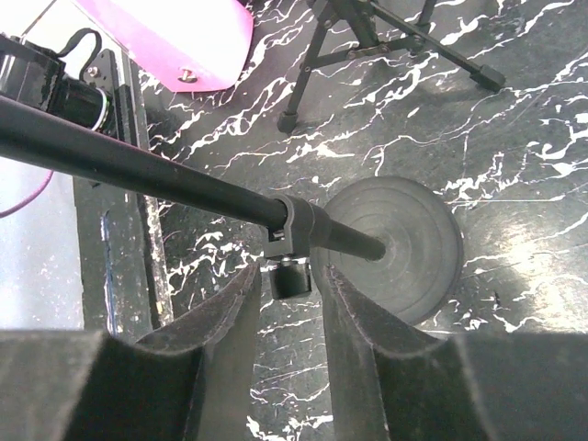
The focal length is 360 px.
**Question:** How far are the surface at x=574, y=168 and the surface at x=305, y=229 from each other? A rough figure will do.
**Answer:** It's about 19 centimeters.

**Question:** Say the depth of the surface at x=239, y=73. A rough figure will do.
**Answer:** About 38 centimeters from the camera.

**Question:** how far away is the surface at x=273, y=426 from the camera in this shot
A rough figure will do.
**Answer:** Close to 30 centimeters.

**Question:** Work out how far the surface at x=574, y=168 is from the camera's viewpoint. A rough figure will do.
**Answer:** Roughly 22 centimeters from the viewpoint.

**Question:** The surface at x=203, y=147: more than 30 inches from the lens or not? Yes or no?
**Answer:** No

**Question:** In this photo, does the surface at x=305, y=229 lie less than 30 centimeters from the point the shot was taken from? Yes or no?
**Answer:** Yes

